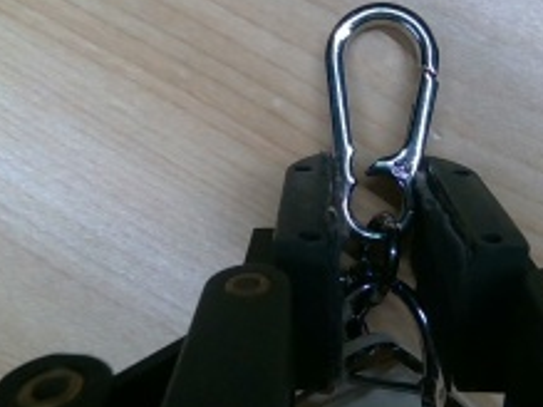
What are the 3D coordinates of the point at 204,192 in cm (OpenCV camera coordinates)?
(-1.3, -0.2, 11.0)

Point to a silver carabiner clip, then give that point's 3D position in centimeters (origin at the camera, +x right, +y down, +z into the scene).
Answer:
[378, 83], at (2.1, -2.4, 10.6)

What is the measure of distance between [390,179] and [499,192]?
29mm

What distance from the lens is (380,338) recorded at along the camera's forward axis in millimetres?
97

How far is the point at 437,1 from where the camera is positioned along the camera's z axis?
0.10 metres

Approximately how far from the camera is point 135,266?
11.3 centimetres

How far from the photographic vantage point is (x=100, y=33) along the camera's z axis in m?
0.11

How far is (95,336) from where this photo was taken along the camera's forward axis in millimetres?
115

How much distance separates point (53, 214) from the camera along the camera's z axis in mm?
112

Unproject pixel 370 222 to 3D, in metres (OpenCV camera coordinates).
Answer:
(0.018, 0.003, 0.095)

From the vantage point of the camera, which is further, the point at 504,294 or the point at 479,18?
the point at 479,18

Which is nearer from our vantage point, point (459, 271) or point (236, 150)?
point (459, 271)

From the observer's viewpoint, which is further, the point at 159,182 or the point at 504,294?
the point at 159,182

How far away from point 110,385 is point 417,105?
74 millimetres

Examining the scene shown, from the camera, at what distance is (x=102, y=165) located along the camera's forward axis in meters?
0.11

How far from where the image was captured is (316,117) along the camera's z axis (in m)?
0.11

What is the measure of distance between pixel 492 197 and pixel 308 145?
0.130 feet

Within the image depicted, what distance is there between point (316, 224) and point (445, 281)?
2.2cm
